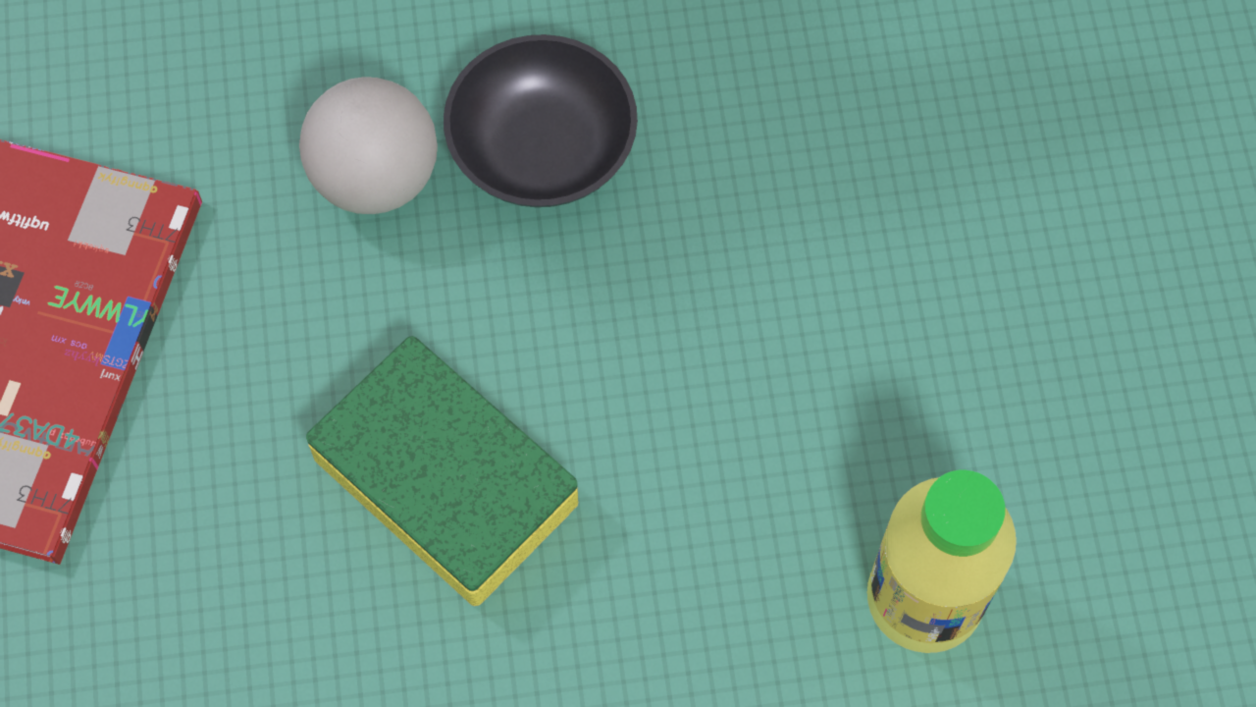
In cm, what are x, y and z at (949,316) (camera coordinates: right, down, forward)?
(14.2, -1.6, 98.1)

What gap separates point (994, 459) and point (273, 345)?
0.319 meters

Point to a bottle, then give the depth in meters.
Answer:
(941, 562), 0.838 meters

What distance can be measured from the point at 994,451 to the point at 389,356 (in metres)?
0.264

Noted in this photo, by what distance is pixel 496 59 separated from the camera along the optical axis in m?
1.007

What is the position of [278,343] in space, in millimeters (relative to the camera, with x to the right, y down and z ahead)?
(-154, -5, 975)

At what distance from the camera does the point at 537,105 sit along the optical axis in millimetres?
1017

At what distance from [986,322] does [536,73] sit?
0.234 m

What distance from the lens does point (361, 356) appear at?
97.2cm

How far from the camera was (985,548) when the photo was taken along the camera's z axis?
0.831m

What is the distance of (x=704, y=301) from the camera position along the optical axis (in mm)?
983

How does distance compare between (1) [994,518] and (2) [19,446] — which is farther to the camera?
(2) [19,446]

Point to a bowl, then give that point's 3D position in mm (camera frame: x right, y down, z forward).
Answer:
(540, 120), at (-40, -107, 1014)

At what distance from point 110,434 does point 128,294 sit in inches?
2.47

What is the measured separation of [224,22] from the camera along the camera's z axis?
3.405 feet

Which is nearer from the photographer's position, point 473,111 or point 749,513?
point 749,513

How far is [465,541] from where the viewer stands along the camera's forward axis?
91.0cm

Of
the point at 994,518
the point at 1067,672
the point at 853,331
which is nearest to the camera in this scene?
the point at 994,518

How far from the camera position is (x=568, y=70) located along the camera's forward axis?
1.014 m
